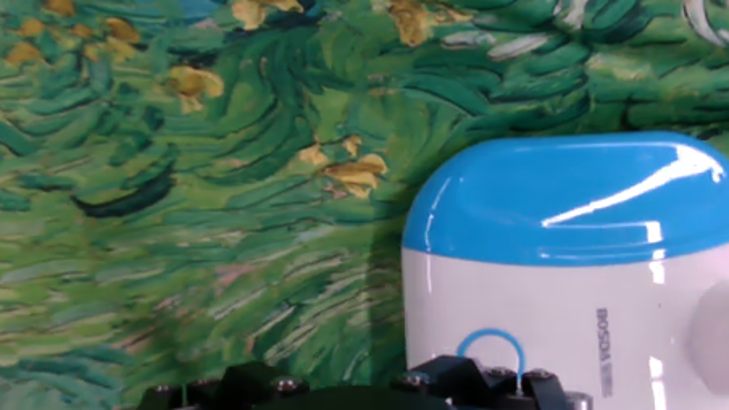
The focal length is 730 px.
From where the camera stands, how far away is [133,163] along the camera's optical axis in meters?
0.289

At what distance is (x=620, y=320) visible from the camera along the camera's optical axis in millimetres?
296

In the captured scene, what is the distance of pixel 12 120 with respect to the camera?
284mm

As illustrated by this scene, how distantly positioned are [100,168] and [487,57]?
0.544ft

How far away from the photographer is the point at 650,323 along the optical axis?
0.977 feet

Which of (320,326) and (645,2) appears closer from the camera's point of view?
(320,326)

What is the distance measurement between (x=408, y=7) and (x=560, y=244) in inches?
4.57

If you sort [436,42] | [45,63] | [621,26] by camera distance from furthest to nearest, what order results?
1. [621,26]
2. [436,42]
3. [45,63]

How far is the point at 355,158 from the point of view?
12.11 inches

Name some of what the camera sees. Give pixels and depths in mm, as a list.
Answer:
- button [492, 352]: 290 mm

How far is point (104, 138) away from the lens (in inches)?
11.28

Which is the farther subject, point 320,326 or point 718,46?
point 718,46

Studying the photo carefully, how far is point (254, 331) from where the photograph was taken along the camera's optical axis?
0.301 metres

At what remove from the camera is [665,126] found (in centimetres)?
33.0

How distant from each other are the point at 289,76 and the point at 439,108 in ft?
0.215

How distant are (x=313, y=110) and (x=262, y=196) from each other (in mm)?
42

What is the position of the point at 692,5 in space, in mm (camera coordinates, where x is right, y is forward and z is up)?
(149, 333, 91)

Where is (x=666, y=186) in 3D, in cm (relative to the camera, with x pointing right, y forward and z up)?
(12.6, 30.7, 0.8)
